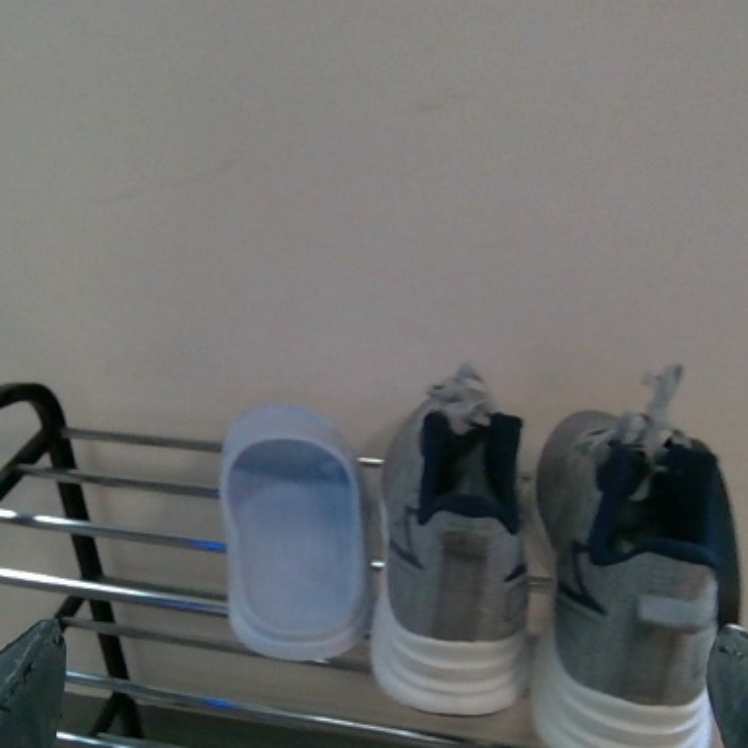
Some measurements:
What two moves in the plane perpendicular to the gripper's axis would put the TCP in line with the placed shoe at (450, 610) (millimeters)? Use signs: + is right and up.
[54, -180]
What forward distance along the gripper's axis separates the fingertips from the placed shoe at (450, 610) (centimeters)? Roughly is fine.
22
